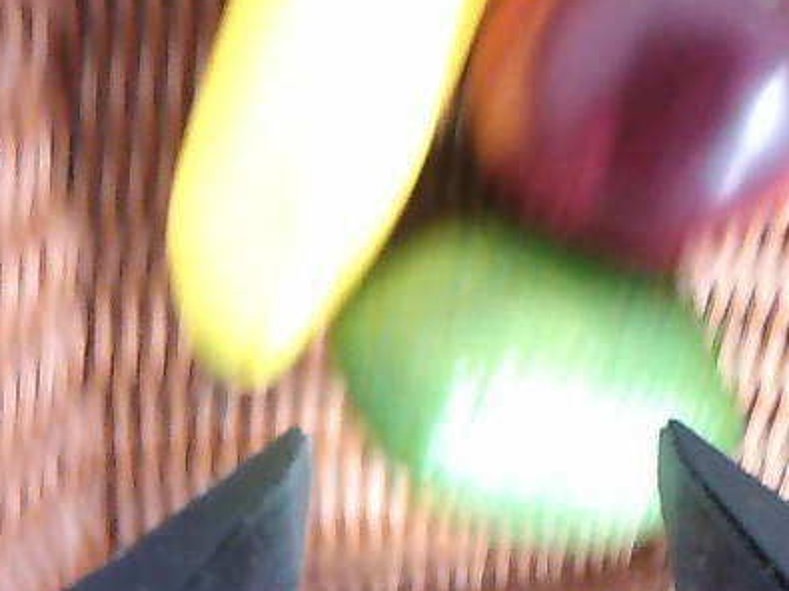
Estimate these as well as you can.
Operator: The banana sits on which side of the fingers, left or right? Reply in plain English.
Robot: Left!
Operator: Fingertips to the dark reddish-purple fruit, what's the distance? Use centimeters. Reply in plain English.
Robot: Around 6.3 cm to the dark reddish-purple fruit.
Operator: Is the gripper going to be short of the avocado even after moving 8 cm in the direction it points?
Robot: No
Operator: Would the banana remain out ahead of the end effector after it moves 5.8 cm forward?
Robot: No
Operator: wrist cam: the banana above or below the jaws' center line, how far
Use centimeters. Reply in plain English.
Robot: Nudge it 5.4 cm up.
